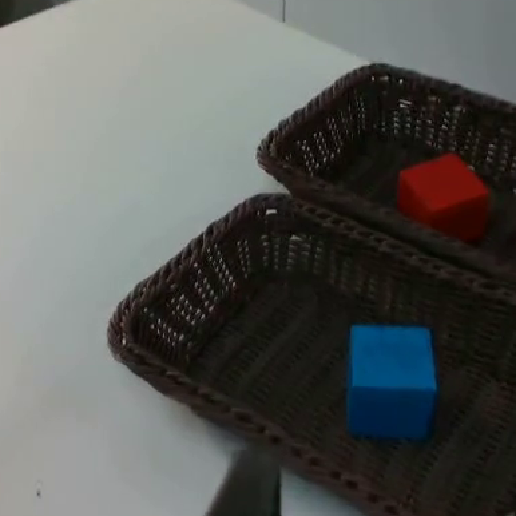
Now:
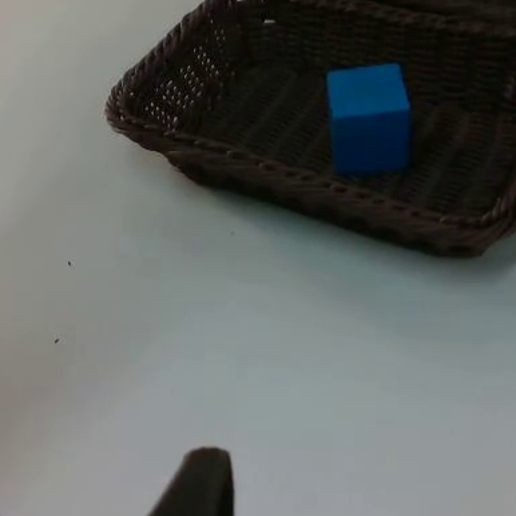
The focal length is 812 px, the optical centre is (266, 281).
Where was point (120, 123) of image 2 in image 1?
[122, 350]
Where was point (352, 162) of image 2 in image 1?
[365, 427]
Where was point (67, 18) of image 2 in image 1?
[88, 182]
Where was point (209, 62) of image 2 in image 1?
[227, 274]
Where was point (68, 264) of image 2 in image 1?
[36, 495]
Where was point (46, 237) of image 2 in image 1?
[17, 454]
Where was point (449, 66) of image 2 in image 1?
[482, 329]
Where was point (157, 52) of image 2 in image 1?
[173, 265]
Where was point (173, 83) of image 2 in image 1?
[185, 297]
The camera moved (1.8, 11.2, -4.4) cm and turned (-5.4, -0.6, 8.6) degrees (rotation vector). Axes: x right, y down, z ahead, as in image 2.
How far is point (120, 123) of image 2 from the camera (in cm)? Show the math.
In image 1: (122, 350)
Lens distortion: small
With the camera's turn undone = (122, 350) rotated by (5.4, 0.6, -8.6) degrees = (138, 294)
Disparity in y = 294 - 123 = 171 px
Pixels from centre = 294 - 281 = 13 px
Depth = (focal length * move down - pixels from centre * move ahead) / disparity = (812 * 11.2 - 13 * (-4.4)) / 171 = (9094.4 - (-57.2)) / 171 = 9151.6 / 171 = 53.5 cm
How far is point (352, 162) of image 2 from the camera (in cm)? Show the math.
In image 1: (365, 427)
Lens distortion: small
With the camera's turn undone = (365, 427) rotated by (5.4, 0.6, -8.6) degrees = (387, 333)
Disparity in y = 333 - 162 = 171 px
Pixels from centre = 333 - 281 = 52 px
Depth = (focal length * move down - pixels from centre * move ahead) / disparity = (812 * 11.2 - 52 * (-4.4)) / 171 = (9094.4 - (-228.8)) / 171 = 9323.2 / 171 = 54.5 cm
